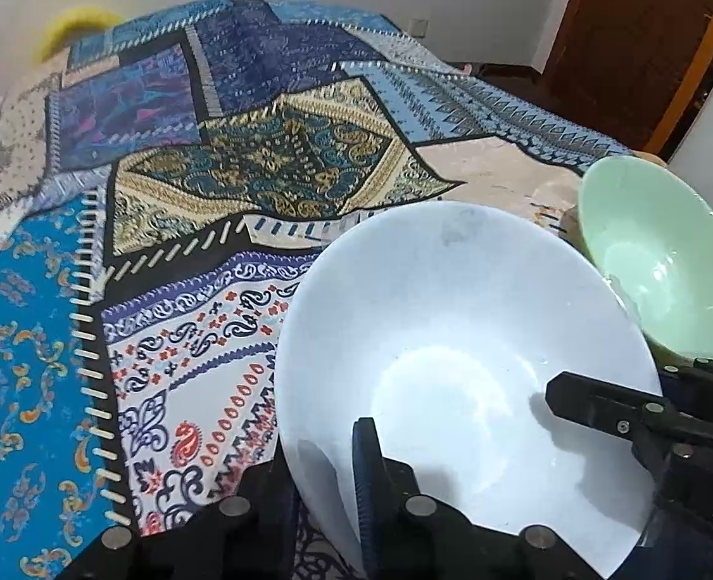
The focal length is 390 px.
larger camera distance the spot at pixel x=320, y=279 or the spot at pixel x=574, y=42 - The spot at pixel x=574, y=42.
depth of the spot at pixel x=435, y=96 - 35 cm.
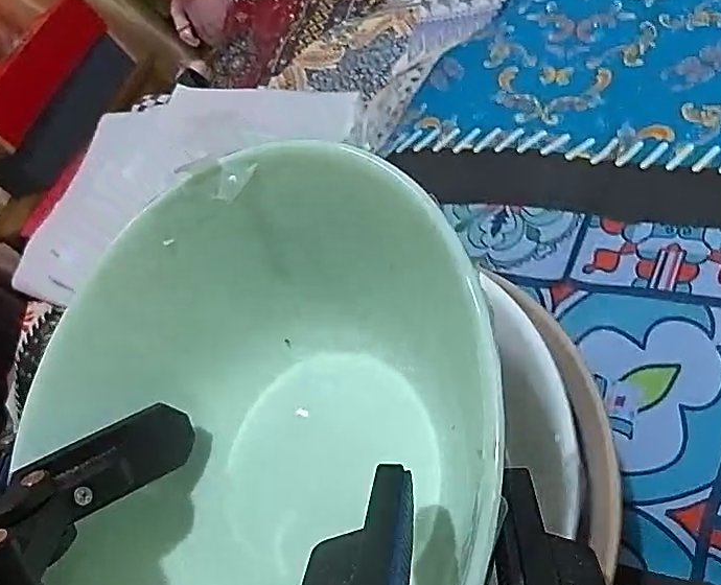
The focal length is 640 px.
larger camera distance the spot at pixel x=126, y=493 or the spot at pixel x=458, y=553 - The spot at pixel x=126, y=493.
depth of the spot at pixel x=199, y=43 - 95 cm.
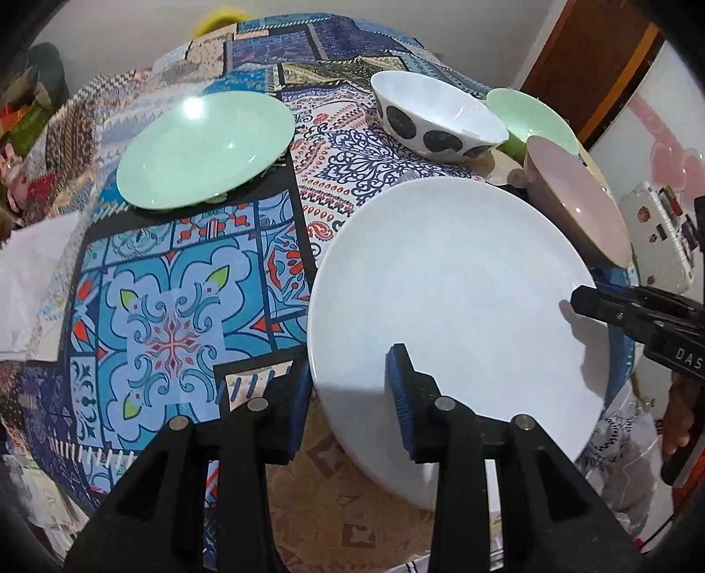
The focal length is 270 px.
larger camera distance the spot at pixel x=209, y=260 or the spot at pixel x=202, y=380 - The spot at pixel x=209, y=260.
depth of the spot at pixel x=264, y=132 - 22 cm.
